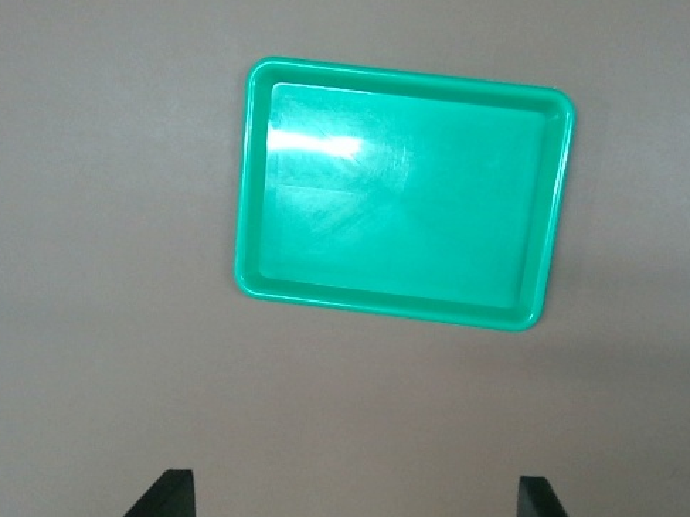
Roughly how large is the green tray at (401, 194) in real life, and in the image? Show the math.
True span ≈ 33.3 cm
Opposite edges: (243, 177), (557, 212)
Apparent span = √((557 - 243)² + (212 - 177)²) = 316 px
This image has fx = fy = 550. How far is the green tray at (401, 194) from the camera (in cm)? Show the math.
Depth = focal length · true span / apparent span = 550 · 33.3 / 316 = 58.0 cm
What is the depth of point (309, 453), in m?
0.66
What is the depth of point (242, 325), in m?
0.64
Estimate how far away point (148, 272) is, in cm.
62.9
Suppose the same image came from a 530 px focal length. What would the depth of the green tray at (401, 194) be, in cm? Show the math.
Depth = focal length · true span / apparent span = 530 · 33.3 / 316 = 55.9 cm
